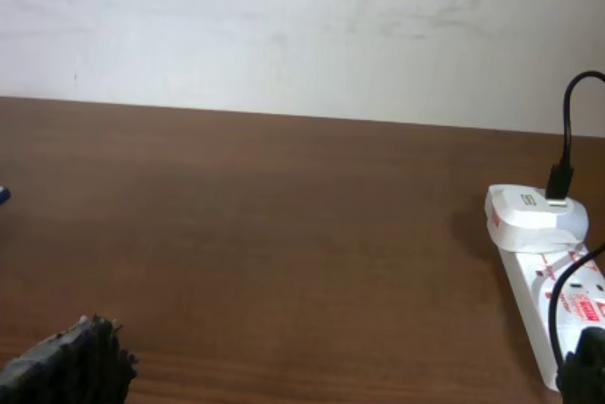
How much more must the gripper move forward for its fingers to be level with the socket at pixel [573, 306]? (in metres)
0.175 metres.
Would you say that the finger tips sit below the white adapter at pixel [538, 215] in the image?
Yes.
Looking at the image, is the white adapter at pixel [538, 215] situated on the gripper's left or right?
Right.
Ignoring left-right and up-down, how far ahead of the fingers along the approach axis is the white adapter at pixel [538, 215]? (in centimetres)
23.4 centimetres.
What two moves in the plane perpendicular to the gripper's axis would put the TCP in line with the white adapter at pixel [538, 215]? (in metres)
Right by 0.138 metres; down by 0.103 metres.
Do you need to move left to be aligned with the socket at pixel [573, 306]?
No.
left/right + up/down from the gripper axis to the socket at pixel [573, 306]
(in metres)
Right by 0.146 metres; down by 0.138 metres.
